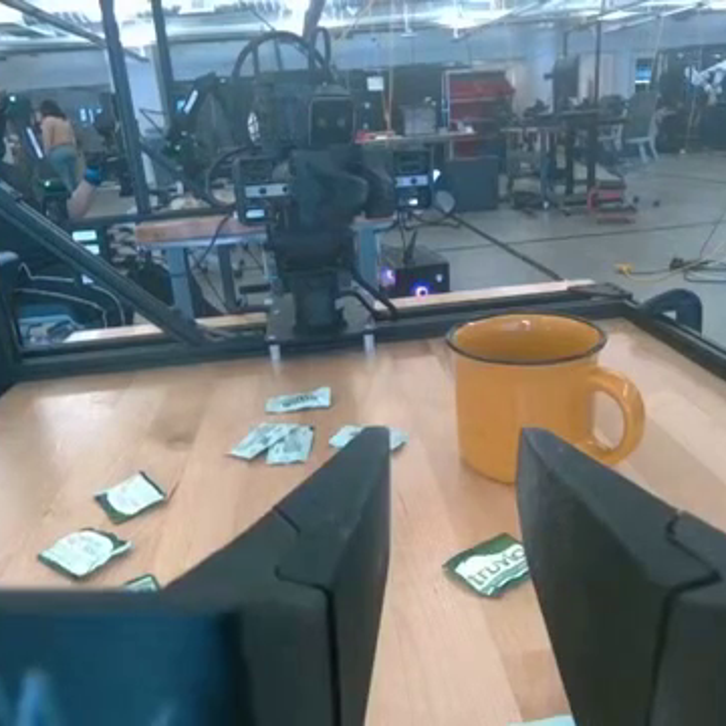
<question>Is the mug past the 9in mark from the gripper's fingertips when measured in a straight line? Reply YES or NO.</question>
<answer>YES</answer>
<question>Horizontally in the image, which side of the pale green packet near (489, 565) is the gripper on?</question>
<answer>left</answer>
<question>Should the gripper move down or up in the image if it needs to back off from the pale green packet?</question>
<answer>up</answer>
